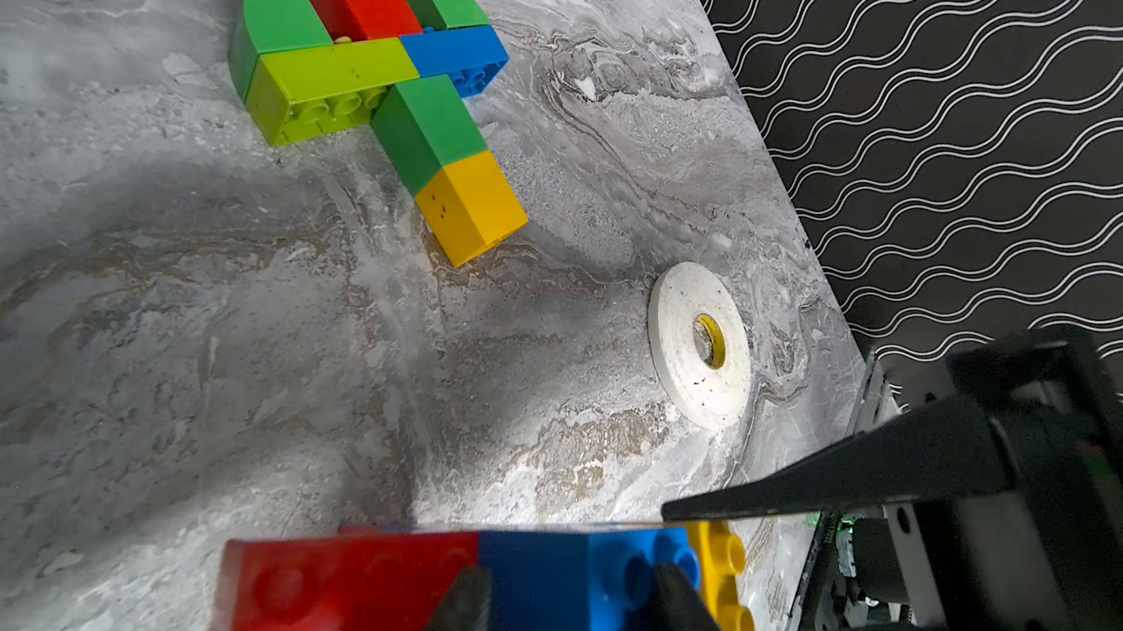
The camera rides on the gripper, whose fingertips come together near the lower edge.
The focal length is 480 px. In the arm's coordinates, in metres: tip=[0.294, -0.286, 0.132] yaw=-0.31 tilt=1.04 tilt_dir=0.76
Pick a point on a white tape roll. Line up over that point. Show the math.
White tape roll: pixel (700, 348)
Spot straight below the gripper: (573, 596)
Gap right in the picture ≈ 0.232 m
Gap up in the picture ≈ 0.136 m
Picture right, in the arm's axes = (cos(yaw), sin(yaw)) = (cos(-0.31), sin(-0.31)) = (0.952, -0.305)
Picture up, in the arm's axes = (-sin(yaw), cos(yaw)) = (0.305, 0.952)
Move = gap right · picture right + gap up · picture up = 0.232 · (0.952, -0.305) + 0.136 · (0.305, 0.952) = (0.262, 0.059) m
New position = tip + move = (0.294, -0.286) + (0.262, 0.059) = (0.556, -0.227) m
Length of the move = √(0.262² + 0.059²) = 0.269 m
Lined up already (within 0.02 m)? 0.269 ≥ 0.02, so no
